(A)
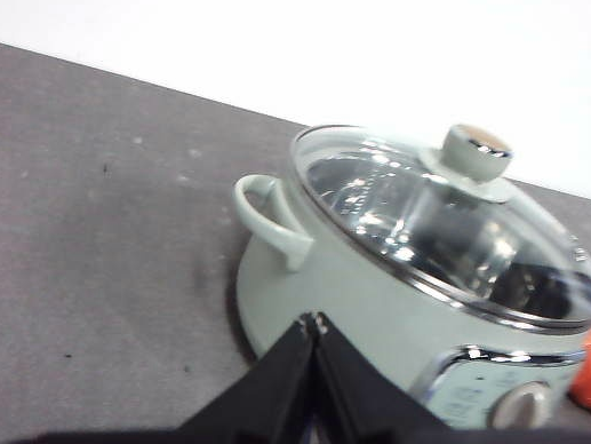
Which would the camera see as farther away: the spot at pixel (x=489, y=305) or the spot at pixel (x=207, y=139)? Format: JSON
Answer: {"value": "spot at pixel (x=207, y=139)"}
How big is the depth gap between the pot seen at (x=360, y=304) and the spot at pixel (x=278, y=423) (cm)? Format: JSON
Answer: {"value_cm": 20.4}
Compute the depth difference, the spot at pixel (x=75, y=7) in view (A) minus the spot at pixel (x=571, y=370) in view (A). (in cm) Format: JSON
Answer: {"value_cm": 40.7}
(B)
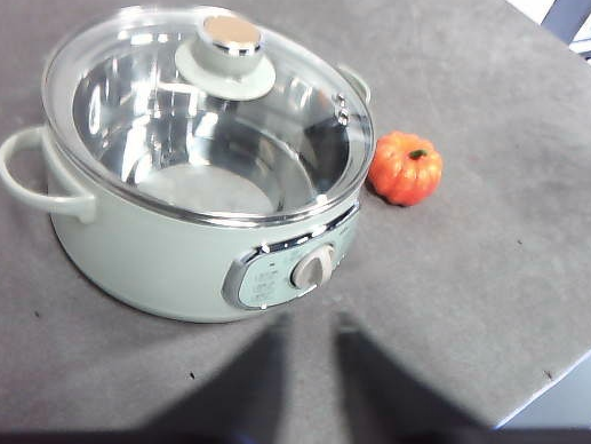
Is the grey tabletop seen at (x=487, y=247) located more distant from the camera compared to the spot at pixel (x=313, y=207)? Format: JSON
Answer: {"value": true}
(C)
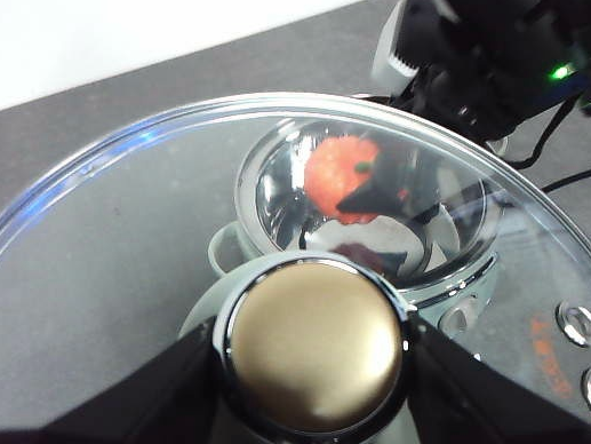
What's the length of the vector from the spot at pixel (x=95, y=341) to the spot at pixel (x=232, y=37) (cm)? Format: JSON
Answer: {"value_cm": 56.9}
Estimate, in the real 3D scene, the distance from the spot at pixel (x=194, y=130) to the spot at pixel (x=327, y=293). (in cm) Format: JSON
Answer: {"value_cm": 10.8}
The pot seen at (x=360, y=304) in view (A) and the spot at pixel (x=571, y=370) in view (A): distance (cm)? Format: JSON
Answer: {"value_cm": 13.6}
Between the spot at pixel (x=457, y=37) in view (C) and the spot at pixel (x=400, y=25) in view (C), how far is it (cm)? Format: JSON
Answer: {"value_cm": 3.5}
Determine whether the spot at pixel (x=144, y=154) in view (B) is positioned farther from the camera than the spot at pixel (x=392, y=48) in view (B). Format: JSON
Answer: {"value": false}
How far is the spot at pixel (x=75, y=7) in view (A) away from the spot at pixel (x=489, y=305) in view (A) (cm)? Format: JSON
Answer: {"value_cm": 68.0}
